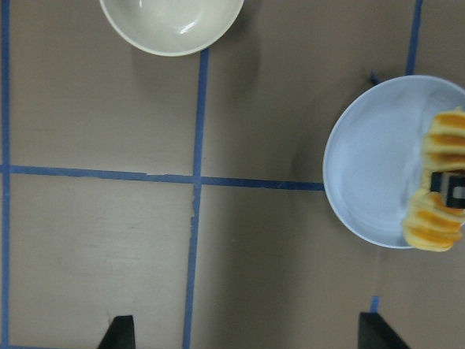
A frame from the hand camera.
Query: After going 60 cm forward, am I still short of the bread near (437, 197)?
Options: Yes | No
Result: No
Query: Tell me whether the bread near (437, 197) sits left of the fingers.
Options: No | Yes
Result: No
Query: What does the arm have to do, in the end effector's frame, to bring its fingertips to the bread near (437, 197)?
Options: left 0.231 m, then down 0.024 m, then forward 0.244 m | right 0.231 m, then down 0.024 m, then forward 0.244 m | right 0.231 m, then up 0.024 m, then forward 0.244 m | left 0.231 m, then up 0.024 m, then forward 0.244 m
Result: right 0.231 m, then up 0.024 m, then forward 0.244 m
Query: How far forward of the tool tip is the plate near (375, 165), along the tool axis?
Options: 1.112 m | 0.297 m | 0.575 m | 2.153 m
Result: 0.297 m
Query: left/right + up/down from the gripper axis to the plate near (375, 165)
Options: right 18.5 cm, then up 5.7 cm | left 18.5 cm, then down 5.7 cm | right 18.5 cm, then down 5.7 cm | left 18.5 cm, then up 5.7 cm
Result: right 18.5 cm, then up 5.7 cm
